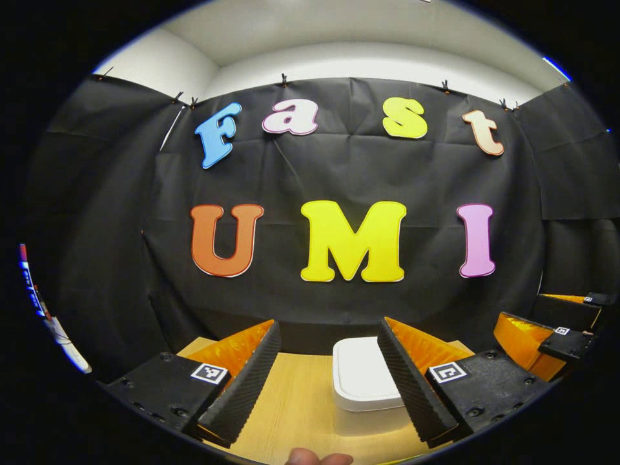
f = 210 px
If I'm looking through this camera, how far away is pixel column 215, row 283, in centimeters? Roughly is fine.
It's roughly 64 centimeters from the lens.

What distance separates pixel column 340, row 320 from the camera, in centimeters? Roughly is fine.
The camera is 61 centimeters from pixel column 340, row 320.

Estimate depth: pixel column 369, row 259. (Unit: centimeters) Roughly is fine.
Looks like 62 centimeters.

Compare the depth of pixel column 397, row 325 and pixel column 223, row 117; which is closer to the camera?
Pixel column 397, row 325, by the look of it.

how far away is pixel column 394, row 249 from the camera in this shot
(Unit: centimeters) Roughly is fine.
Pixel column 394, row 249 sits about 62 centimeters away.

